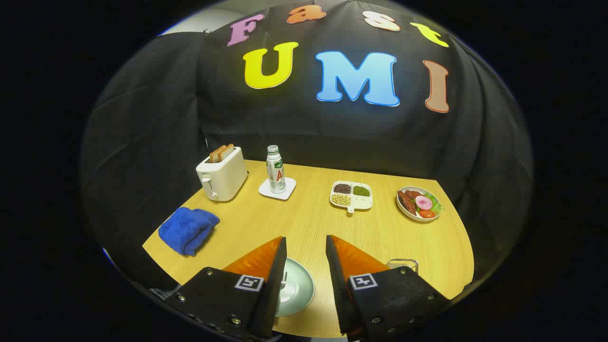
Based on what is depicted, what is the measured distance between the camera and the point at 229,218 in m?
0.444

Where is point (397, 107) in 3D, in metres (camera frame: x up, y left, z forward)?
(0.319, -0.377, 0.504)

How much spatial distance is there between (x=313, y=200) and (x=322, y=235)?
176 mm

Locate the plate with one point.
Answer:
(302,289)

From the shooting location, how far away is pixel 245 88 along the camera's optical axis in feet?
1.892

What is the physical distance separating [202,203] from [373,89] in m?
0.863

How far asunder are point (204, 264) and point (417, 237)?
641mm

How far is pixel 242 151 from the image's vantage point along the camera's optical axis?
812 millimetres

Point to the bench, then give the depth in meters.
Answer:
(304,223), 0.452 meters

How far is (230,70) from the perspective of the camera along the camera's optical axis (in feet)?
1.681

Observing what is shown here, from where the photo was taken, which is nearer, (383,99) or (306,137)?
(383,99)

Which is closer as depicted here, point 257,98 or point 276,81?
point 276,81

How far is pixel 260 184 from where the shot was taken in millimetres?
636

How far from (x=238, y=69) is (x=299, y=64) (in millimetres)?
312

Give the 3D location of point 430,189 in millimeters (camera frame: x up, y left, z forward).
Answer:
(-93, -603, 573)

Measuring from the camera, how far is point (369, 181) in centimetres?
66.6

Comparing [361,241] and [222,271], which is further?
[361,241]

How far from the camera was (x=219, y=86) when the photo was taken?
0.576 meters

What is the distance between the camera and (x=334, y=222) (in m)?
0.456
